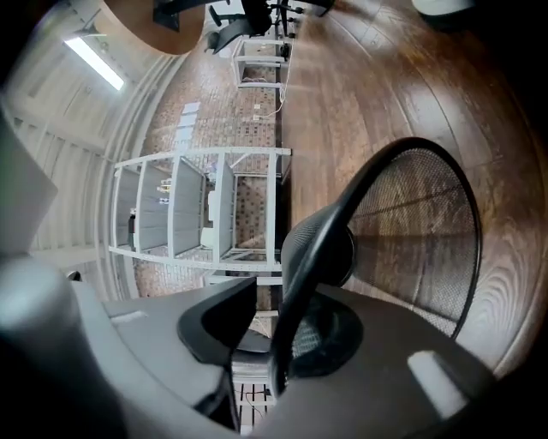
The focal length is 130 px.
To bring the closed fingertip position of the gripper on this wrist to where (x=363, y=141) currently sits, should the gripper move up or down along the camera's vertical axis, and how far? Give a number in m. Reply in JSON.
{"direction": "up", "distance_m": 0.234}

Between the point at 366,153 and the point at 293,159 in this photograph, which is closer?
the point at 366,153

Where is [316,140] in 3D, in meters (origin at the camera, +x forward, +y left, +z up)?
(0.515, -0.188, 0.345)

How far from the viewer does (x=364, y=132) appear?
0.782 feet

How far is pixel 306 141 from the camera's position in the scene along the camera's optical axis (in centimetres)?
64.8

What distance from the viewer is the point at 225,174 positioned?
103.5 cm

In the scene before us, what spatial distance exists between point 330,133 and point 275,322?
205.5cm

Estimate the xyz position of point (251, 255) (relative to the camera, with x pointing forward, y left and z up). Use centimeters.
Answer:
(143.4, 26.3, -43.0)

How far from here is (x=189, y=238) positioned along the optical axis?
3.928 feet

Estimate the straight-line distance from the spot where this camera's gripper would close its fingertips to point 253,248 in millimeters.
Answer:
1424

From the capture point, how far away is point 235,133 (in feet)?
4.868

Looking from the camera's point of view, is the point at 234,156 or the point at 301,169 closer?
the point at 301,169

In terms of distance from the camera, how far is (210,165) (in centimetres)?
147.5

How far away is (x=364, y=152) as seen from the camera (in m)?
0.249

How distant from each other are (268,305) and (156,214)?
168.1cm

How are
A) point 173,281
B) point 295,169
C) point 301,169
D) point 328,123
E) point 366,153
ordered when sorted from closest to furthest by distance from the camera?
point 366,153, point 328,123, point 301,169, point 295,169, point 173,281

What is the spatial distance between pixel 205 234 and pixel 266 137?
1.358m

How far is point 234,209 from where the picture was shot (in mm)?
1452

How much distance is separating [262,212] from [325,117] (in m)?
1.179

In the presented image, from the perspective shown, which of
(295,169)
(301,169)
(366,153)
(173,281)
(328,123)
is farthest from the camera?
(173,281)

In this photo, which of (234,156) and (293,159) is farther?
(234,156)

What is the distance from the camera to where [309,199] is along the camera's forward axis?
0.610 m

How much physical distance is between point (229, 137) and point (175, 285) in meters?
2.093

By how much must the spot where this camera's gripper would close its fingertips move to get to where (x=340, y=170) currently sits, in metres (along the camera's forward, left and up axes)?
(0.249, -0.207, 0.196)

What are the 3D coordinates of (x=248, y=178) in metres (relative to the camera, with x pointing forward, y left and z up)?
(1.495, 0.305, 0.460)

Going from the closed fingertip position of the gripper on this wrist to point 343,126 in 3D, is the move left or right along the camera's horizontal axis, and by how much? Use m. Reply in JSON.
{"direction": "right", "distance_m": 0.213}

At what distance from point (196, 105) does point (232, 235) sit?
2.041 metres
